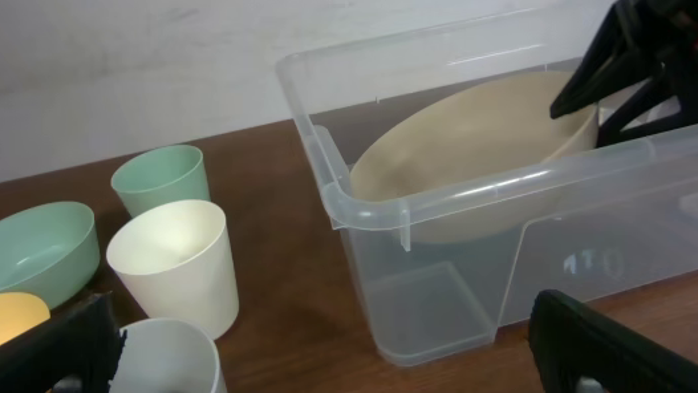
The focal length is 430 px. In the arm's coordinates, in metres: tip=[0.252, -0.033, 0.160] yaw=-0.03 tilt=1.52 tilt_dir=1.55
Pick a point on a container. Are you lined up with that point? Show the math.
Container: at (627, 222)
Spot straight below the gripper: below the picture
Error right in the picture ≈ 0.159 m
Error up in the picture ≈ 0.131 m
Picture right, in the arm's axes = (cos(yaw), sin(yaw)) = (cos(-0.03), sin(-0.03)) = (1.000, -0.030)
Picture up, in the arm's axes = (-sin(yaw), cos(yaw)) = (0.030, 1.000)
Move = error right · picture right + error up · picture up = 0.159 · (1.000, -0.030) + 0.131 · (0.030, 1.000) = (0.163, 0.126) m
Goal = tip + move = (0.252, -0.033) + (0.163, 0.126) = (0.415, 0.093) m
Length of the move = √(0.163² + 0.126²) = 0.206 m
Lined up (within 0.02 m)? 0.206 ≥ 0.02, so no
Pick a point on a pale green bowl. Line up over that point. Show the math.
Pale green bowl: at (31, 255)
Spot straight below the gripper: below the picture
Error right in the picture ≈ -0.315 m
Error up in the picture ≈ 0.252 m
Picture right, in the arm's axes = (cos(yaw), sin(yaw)) = (cos(-0.03), sin(-0.03)) = (1.000, -0.030)
Picture up, in the arm's axes = (-sin(yaw), cos(yaw)) = (0.030, 1.000)
Move = error right · picture right + error up · picture up = -0.315 · (1.000, -0.030) + 0.252 · (0.030, 1.000) = (-0.307, 0.261) m
Goal = tip + move = (0.252, -0.033) + (-0.307, 0.261) = (-0.055, 0.228) m
Length of the move = √((-0.307)² + 0.261²) = 0.403 m
Already lined up (within 0.02 m)? 0.403 ≥ 0.02, so no
